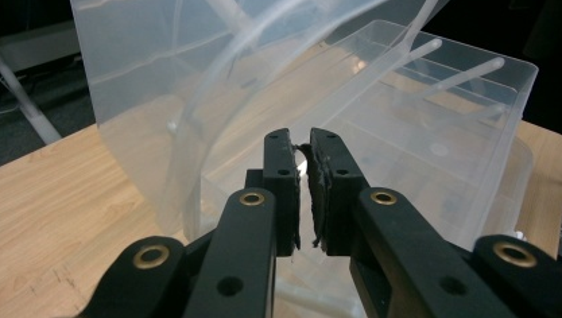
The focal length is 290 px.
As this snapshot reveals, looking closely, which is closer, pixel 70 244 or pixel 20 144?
pixel 70 244

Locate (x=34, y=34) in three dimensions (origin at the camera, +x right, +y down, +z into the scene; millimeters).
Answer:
(-1112, -563, 1289)

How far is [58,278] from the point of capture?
0.937ft

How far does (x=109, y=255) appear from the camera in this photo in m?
0.30

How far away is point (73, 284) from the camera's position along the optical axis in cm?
28.2

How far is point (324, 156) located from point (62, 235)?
35.0 centimetres

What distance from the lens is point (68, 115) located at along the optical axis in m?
1.46

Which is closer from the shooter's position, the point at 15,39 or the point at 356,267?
the point at 356,267

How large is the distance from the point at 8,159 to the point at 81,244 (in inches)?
52.70

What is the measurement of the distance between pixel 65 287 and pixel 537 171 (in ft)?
2.01

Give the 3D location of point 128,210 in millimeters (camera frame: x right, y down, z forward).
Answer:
(-182, 62, 345)

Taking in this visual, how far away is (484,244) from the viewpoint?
0.204ft

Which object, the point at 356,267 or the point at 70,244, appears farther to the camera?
the point at 70,244

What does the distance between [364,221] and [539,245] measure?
394 millimetres

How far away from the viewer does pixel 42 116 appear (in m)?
1.41

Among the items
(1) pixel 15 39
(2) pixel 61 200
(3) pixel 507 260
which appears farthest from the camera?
(1) pixel 15 39

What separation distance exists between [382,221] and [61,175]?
439 mm

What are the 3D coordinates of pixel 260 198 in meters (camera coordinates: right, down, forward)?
(-0.005, 0.011, 0.078)

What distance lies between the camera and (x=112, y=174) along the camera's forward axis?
15.06 inches

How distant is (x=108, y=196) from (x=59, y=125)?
1.37 m

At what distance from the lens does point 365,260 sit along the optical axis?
3.14 inches

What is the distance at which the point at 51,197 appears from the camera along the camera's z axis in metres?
0.35

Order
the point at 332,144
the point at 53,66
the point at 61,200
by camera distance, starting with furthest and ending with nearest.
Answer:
the point at 53,66 > the point at 61,200 > the point at 332,144
